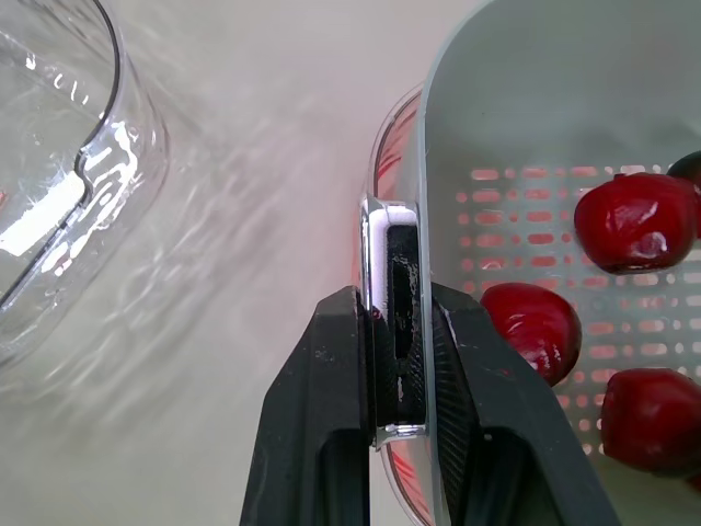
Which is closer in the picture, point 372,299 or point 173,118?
point 372,299

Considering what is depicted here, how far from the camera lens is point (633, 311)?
0.150 m

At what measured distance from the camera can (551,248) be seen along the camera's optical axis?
0.152 metres

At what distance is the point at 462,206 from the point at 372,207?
0.082 metres

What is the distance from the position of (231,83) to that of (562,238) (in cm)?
15.7

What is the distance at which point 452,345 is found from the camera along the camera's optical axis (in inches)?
2.68

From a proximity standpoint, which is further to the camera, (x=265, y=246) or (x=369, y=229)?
(x=265, y=246)

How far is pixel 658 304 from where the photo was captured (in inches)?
5.97

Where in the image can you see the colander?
[526,110]

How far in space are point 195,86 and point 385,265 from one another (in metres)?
0.162

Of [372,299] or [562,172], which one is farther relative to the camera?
[562,172]

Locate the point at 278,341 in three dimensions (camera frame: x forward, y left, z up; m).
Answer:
(0.190, 0.032, -0.034)

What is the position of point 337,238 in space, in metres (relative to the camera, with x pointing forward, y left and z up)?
(0.199, 0.006, 0.012)

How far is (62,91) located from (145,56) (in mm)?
38

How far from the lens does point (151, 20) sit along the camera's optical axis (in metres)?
0.195

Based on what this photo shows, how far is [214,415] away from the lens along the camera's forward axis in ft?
0.598

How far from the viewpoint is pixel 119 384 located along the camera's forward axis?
0.586 ft

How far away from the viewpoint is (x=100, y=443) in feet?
0.572
